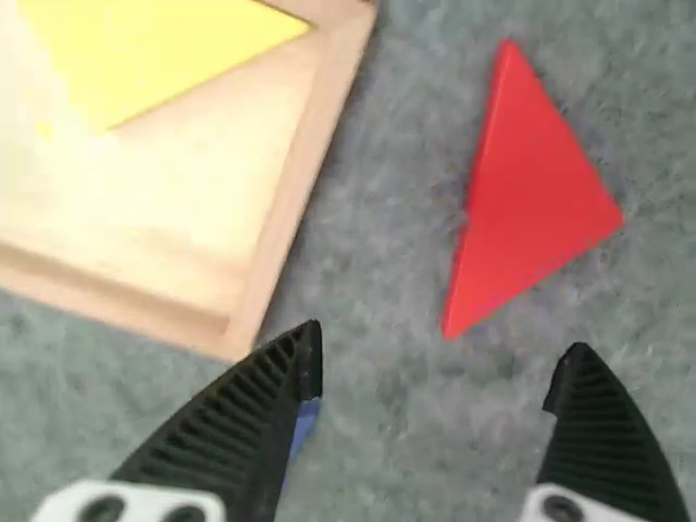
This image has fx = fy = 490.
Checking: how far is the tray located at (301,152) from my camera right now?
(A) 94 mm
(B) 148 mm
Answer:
B
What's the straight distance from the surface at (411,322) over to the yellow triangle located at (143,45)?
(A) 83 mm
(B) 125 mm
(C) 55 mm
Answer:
B
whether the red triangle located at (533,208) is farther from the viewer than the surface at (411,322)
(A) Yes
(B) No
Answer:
B
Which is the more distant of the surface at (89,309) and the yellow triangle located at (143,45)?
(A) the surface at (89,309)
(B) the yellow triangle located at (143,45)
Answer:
A
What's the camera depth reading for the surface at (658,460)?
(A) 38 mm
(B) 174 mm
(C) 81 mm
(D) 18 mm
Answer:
C
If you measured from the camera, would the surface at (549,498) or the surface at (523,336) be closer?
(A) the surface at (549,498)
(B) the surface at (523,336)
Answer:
A
